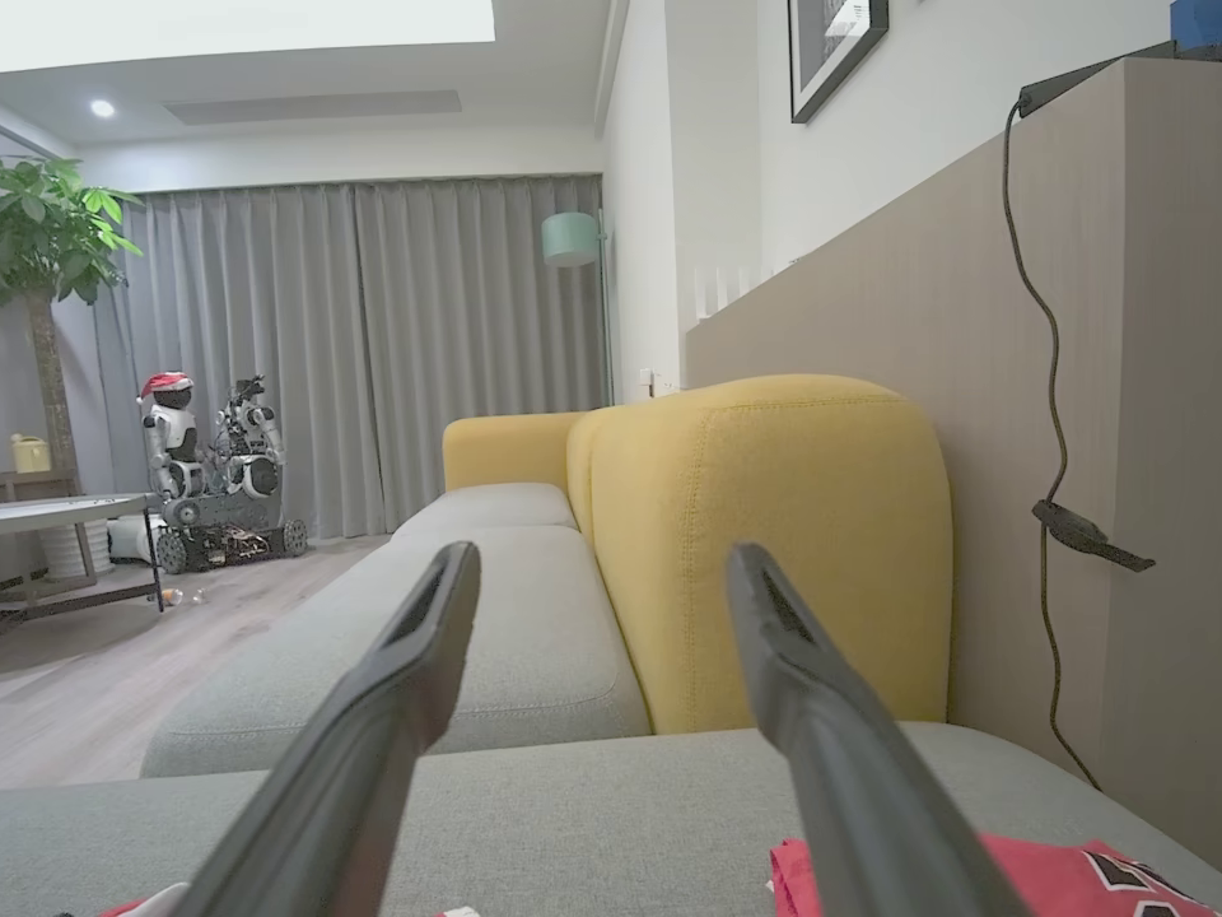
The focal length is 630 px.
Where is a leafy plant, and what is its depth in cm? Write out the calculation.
Location: (31, 220)
Opposite edges: (21, 156), (25, 295)
Apparent size = √((25 − 21)² + (295 − 156)²) = 139 px
Actual size ≈ 60.5 cm
Depth = focal length × actual size ÷ apparent size = 630 × 60.5 ÷ 139 = 274.2 cm
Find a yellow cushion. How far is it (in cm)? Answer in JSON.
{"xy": [789, 462], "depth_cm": 62.0}
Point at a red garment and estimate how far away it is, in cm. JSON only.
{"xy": [1072, 880], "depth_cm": 28.5}
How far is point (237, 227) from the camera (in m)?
3.547
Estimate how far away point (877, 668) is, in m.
0.649
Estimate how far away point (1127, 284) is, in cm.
46.0
